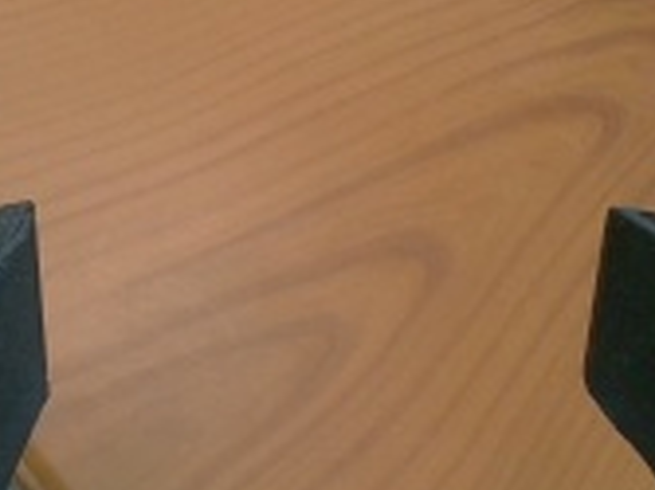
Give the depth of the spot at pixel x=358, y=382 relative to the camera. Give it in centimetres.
17.1
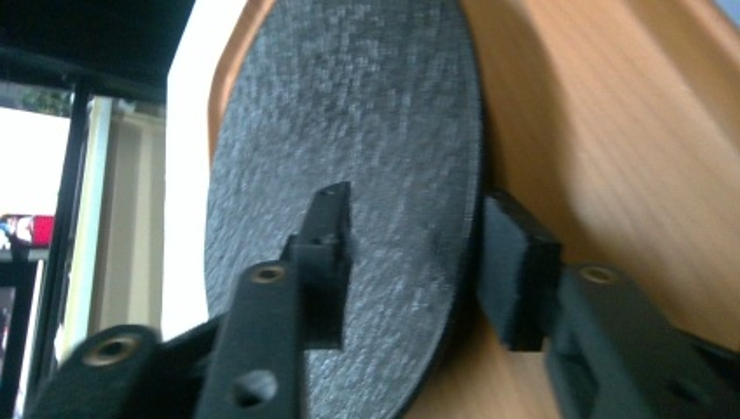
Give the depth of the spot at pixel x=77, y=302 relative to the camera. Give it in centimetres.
124.7
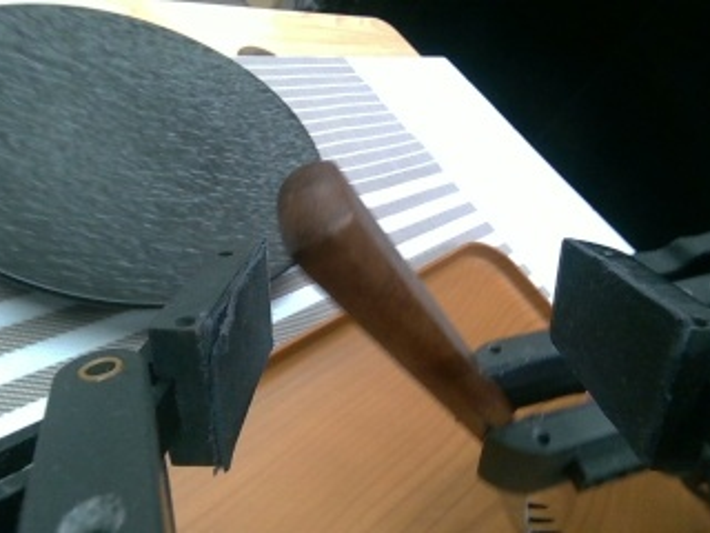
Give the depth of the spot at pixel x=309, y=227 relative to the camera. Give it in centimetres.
7.0
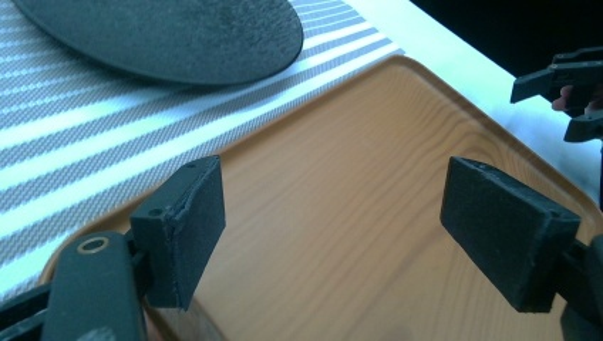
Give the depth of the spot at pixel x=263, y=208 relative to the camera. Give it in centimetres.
17.9
